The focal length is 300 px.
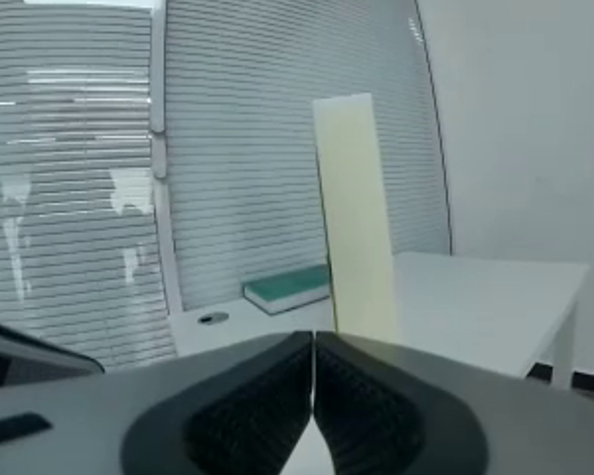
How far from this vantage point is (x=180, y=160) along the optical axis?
691 mm

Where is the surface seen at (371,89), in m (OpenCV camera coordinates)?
(0.270, -0.525, 0.956)

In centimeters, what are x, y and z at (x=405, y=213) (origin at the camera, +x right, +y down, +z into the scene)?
(39.8, -7.9, 105.3)

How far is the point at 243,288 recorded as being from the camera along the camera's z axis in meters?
0.76

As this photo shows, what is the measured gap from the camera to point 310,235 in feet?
2.86

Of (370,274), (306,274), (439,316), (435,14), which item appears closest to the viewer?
(370,274)

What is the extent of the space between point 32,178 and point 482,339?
35.65 inches

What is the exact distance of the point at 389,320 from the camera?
28.3 cm

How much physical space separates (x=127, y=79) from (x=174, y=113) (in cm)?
14.3

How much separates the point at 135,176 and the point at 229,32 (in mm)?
480

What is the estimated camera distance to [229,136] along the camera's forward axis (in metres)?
0.74

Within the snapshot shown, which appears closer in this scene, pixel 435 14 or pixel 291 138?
pixel 291 138

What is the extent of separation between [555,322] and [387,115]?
86.2 cm

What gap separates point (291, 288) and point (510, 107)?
1048 millimetres

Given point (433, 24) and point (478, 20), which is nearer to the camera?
point (478, 20)

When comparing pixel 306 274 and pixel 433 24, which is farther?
pixel 433 24

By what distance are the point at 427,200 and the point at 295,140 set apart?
61.0 centimetres

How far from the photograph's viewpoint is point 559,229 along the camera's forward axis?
0.88 meters

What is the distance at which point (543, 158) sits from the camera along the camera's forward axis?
2.837 ft

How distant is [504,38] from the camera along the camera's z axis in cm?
84.2

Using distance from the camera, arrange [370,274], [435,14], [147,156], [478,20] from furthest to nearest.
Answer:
[435,14] → [478,20] → [147,156] → [370,274]

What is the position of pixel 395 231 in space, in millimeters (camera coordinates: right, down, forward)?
(350, -15, 1032)

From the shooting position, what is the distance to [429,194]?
1118 mm
